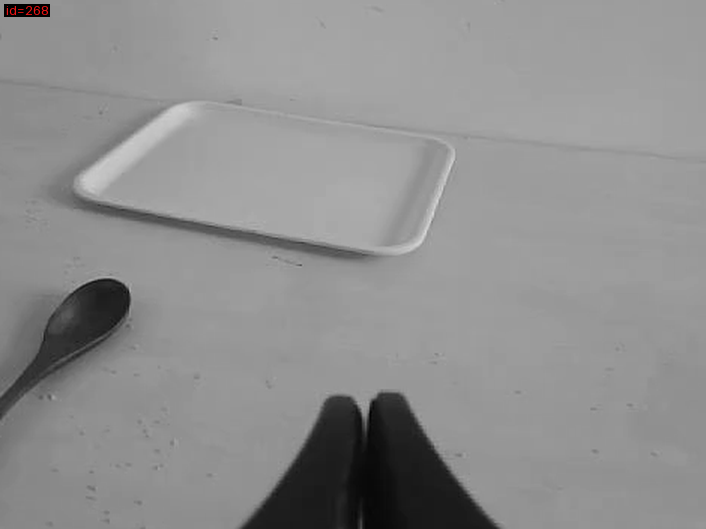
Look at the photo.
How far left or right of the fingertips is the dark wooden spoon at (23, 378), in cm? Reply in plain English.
That's 17.1 centimeters to the left.

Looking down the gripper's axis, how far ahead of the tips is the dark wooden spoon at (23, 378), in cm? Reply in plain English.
22.7 centimeters forward.

